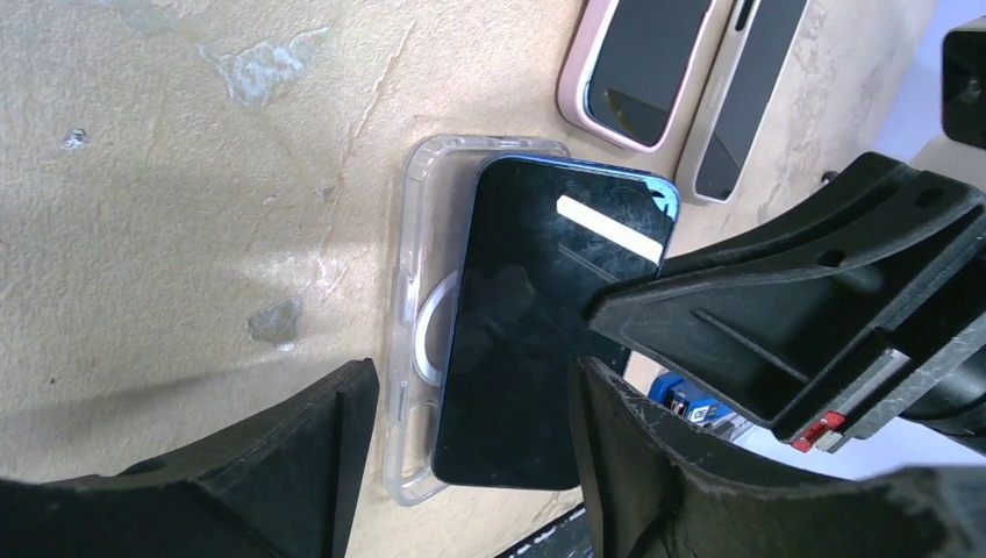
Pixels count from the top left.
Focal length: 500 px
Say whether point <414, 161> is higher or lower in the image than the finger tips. higher
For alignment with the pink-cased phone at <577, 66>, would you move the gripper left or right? right
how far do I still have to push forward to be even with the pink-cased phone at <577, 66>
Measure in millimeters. around 100 millimeters
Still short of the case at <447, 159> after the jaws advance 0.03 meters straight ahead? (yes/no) yes
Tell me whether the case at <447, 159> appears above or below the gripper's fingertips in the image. above
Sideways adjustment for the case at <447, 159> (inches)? left: 0.4 inches
